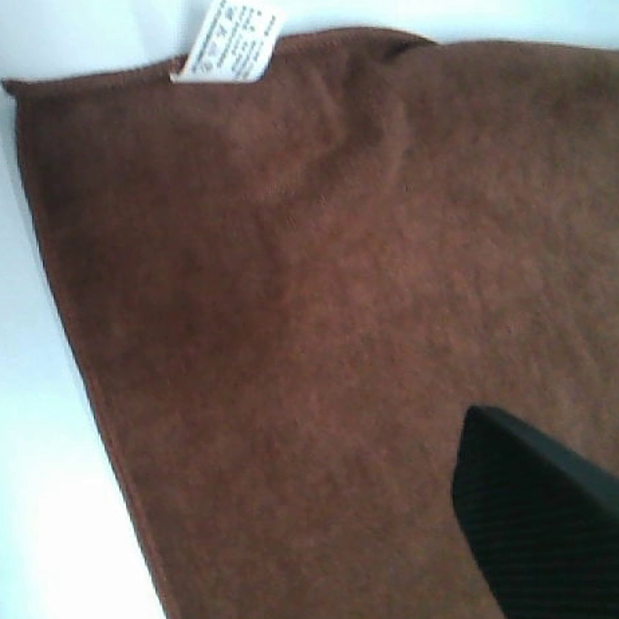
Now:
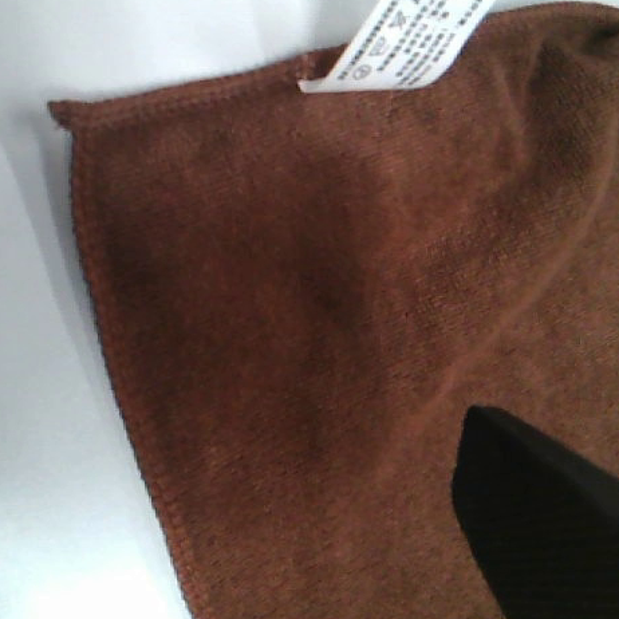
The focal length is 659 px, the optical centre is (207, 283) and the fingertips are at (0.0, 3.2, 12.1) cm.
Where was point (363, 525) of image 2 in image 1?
[232, 394]
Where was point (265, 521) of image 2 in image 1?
[157, 381]
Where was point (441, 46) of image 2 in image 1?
[256, 50]
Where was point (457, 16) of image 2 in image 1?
[261, 30]
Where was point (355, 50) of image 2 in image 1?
[197, 51]
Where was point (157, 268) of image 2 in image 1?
[74, 194]
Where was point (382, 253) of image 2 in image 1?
[236, 195]
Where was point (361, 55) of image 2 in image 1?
[202, 55]
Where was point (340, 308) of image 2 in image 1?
[208, 231]
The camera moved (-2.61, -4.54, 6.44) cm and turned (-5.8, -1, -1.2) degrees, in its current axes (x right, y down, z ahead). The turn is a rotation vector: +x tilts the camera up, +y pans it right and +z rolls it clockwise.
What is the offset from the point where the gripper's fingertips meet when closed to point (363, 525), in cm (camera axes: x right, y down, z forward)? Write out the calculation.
Same point in image 1: (232, 394)
Lens distortion: small
With the camera's turn undone = (232, 394) rotated by (5.8, 1, 1.2) degrees = (242, 327)
Shift in y = 327 - 525 = -198 px
Pixels from centre = 327 - 283 = 44 px
Depth = (focal length · move down - pixels from centre · move ahead) / shift = (659 · (-4.54) - 44 · 6.44) / (-198) = (-2991.86 - 283.36) / (-198) = -3275.22 / (-198) = 16.5 cm
Right of the camera = (x - centre x) · depth / focal length = (363 - 207) · 16.5 / 659 = 3.9 cm
Down from the camera = (y - centre y) · depth / focal length = (525 - 283) · 16.5 / 659 = 6.1 cm
From the fingertips = (right, down, depth) - fingertips = (3.9, 6.1, 16.5) - (0.0, 3.2, 12.1) = (3.9, 2.9, 4.4) cm
Between the fingers? no
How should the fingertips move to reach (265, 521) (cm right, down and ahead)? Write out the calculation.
Same point in image 1: (157, 381)
Lens distortion: small
With the camera's turn undone = (157, 381) rotated by (5.8, 1, 1.2) degrees = (168, 313)
Shift in y = 313 - 521 = -208 px
Pixels from centre = 313 - 283 = 30 px
Depth = (focal length · move down - pixels from centre · move ahead) / shift = (659 · (-4.54) - 30 · 6.44) / (-208) = (-2991.86 - 193.2) / (-208) = -3185.06 / (-208) = 15.3 cm
Right of the camera = (x - centre x) · depth / focal length = (265 - 207) · 15.3 / 659 = 1.3 cm
Down from the camera = (y - centre y) · depth / focal length = (521 - 283) · 15.3 / 659 = 5.5 cm
From the fingertips = (right, down, depth) - fingertips = (1.3, 5.5, 15.3) - (0.0, 3.2, 12.1) = (1.3, 2.3, 3.2) cm
Between the fingers? no
